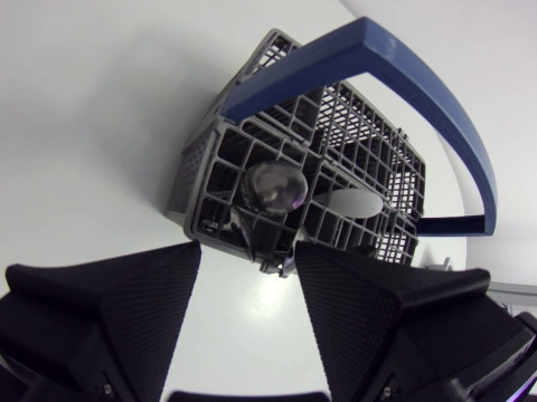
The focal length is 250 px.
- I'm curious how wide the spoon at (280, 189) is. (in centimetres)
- 3.3 centimetres
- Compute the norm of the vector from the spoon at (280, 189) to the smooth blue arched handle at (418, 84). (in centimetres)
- 7.9 centimetres
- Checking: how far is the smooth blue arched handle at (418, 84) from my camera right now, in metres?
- 0.062 metres
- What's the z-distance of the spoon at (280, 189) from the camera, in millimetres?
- 122 millimetres
